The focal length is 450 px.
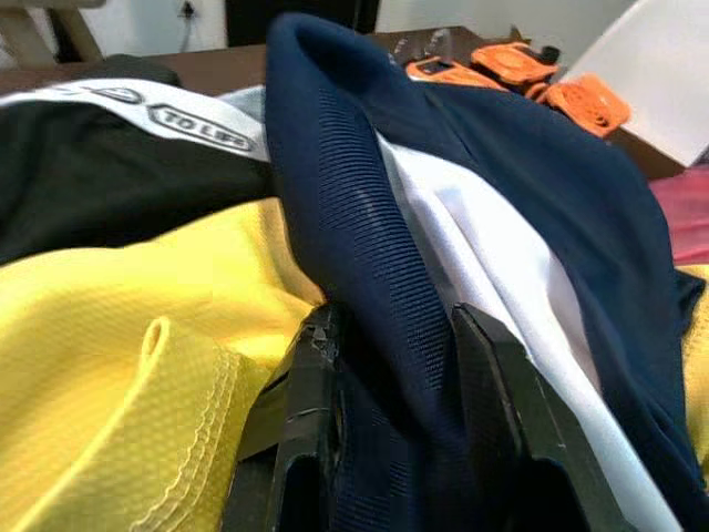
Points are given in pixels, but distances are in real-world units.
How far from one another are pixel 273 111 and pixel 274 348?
56 millimetres

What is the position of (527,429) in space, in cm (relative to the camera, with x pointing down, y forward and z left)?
(2.5, 6.6, -2.6)

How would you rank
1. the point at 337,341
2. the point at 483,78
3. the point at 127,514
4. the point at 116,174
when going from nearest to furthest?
1. the point at 127,514
2. the point at 337,341
3. the point at 116,174
4. the point at 483,78

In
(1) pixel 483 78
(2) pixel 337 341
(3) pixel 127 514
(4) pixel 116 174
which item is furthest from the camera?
(1) pixel 483 78

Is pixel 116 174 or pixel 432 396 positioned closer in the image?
pixel 432 396

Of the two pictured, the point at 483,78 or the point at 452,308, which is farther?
the point at 483,78

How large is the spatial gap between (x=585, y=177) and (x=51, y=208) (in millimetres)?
152

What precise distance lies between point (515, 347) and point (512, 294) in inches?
1.04

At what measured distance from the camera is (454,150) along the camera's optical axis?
132 millimetres

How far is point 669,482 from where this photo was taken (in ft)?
0.317

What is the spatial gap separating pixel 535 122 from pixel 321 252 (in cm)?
10.6

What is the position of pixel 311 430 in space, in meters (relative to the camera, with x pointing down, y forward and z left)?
(0.025, 0.065, 0.006)

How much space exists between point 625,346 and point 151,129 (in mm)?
150

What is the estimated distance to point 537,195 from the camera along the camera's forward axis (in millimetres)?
140

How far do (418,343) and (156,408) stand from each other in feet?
0.169

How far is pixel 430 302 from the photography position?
0.319 ft

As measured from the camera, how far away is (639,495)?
0.087 m

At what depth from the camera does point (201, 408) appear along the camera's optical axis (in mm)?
73

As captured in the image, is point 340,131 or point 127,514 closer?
point 127,514

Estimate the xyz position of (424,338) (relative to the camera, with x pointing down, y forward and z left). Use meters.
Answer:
(0.017, 0.095, -0.015)

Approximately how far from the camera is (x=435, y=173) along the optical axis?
11.7 cm

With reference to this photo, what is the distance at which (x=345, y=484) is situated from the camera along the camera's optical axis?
0.087 meters

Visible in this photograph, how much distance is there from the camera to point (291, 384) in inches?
2.90
